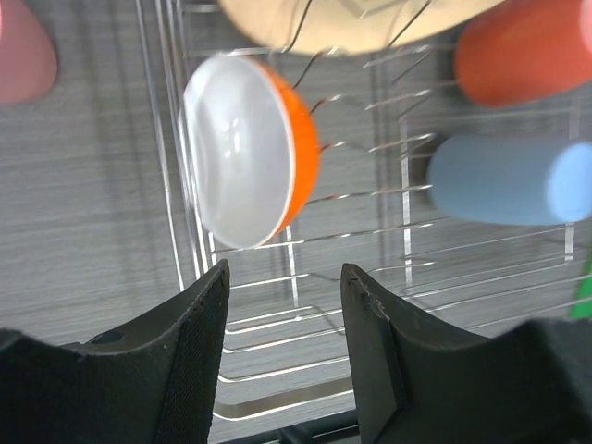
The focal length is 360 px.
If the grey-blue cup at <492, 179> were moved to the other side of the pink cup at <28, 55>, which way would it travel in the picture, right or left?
left

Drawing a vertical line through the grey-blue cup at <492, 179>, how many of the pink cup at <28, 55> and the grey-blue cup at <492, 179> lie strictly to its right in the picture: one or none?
none

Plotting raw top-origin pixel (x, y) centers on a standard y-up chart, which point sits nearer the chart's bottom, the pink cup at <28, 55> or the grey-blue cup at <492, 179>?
the pink cup

